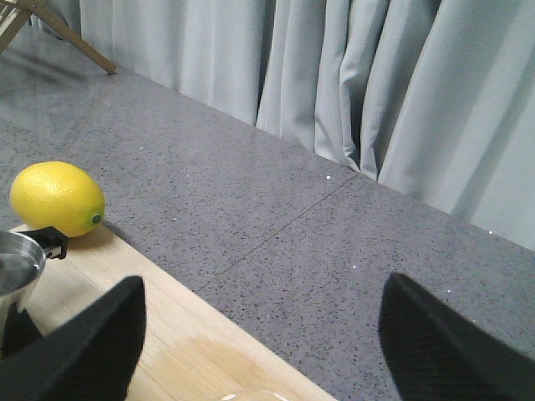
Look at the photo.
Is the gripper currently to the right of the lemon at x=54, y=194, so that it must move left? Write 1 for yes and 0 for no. 1
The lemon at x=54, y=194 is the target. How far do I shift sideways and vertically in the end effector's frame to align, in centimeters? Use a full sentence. Aligning the claw with the lemon at x=54, y=194 in the gripper's own frame takes 17.4 cm to the left and 5.0 cm down.
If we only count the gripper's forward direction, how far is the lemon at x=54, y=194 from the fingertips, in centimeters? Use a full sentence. The lemon at x=54, y=194 lies ahead of the gripper tips, along the gripper axis, by 22.1 cm.
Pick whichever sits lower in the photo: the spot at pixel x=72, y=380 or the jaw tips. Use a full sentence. The spot at pixel x=72, y=380 is lower in the photo.
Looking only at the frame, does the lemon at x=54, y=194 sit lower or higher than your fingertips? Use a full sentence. The lemon at x=54, y=194 is higher in the frame.
